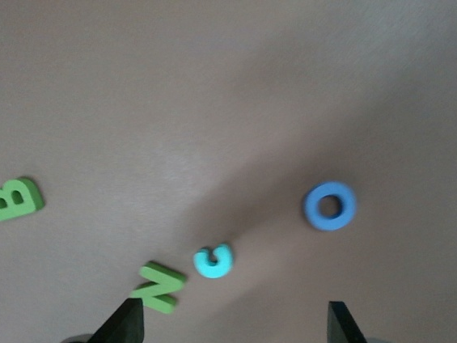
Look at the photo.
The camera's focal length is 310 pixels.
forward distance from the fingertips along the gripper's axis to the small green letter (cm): 5.6
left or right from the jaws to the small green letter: left
